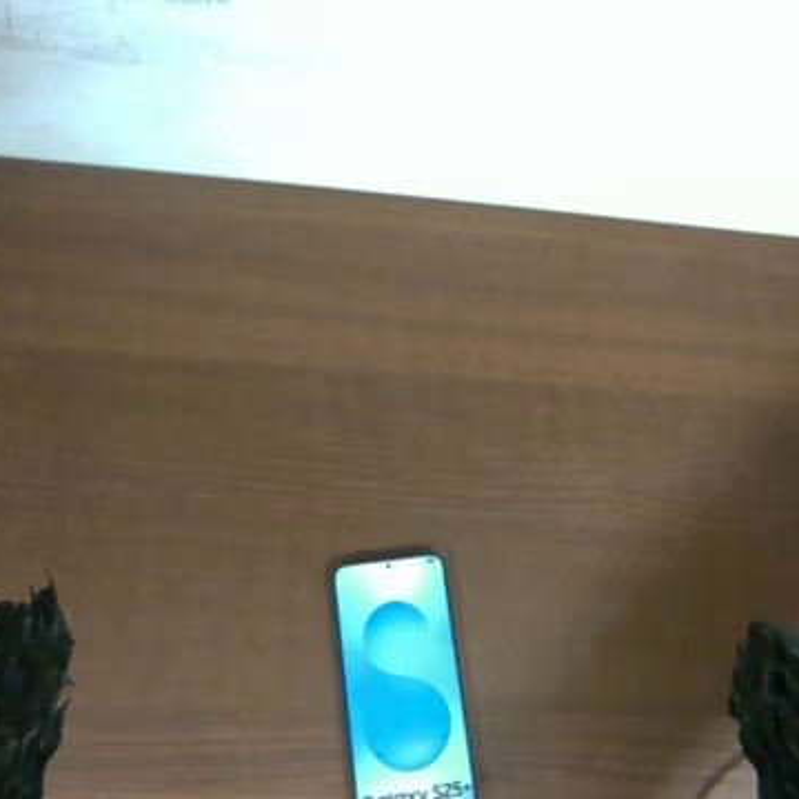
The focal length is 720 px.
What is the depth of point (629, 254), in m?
0.581
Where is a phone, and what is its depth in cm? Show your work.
Position in the image: (409, 746)
Endpoints: (344, 686), (459, 673)
Apparent size = sqrt((459 - 344)^2 + (686 - 673)^2) = 116 px
True size ≈ 7.4 cm
Distance from the camera = focal length * true size / apparent size = 720 * 7.4 / 116 = 45.9 cm
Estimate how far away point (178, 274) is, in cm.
52.5
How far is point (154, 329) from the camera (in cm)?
51.0
